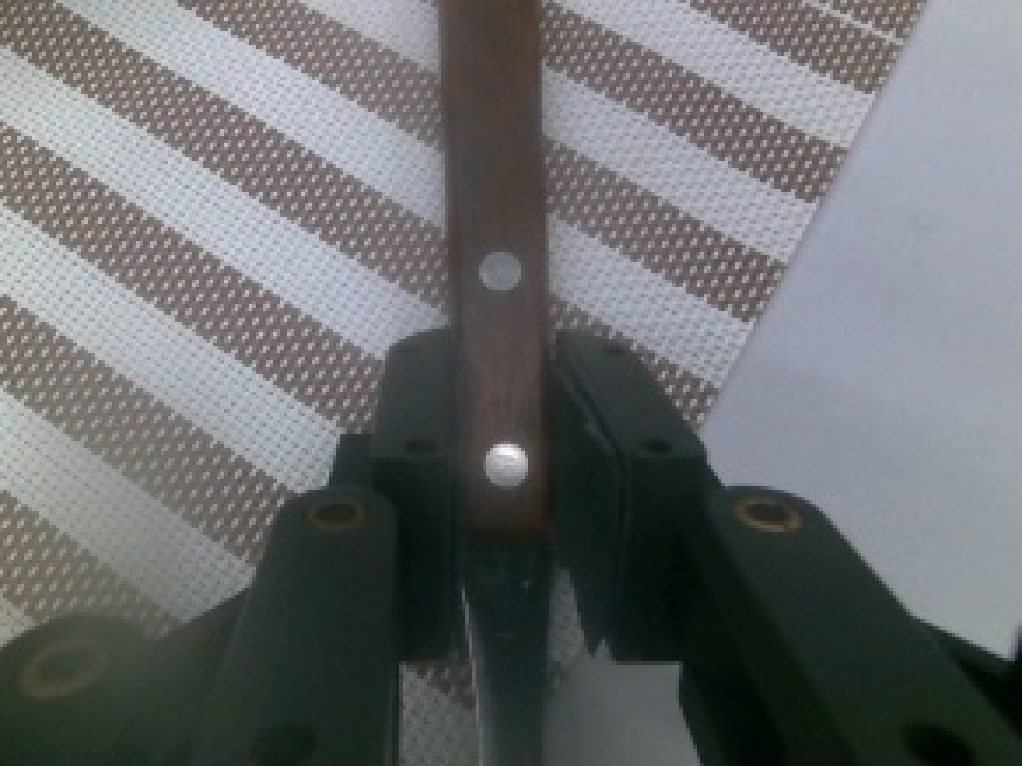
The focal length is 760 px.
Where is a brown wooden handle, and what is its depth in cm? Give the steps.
Location: (502, 309)
Endpoints: (451, 237), (545, 234)
Size in the image = √((545 − 451)² + (237 − 234)²) = 94 px
True size ≈ 1.1 cm
Depth = focal length × true size / size in the image = 760 × 1.1 / 94 = 8.9 cm
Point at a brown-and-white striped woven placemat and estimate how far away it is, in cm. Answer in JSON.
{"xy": [68, 166], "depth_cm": 12.1}
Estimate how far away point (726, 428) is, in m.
0.11
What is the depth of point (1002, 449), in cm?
10.7
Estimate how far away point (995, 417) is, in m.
0.11
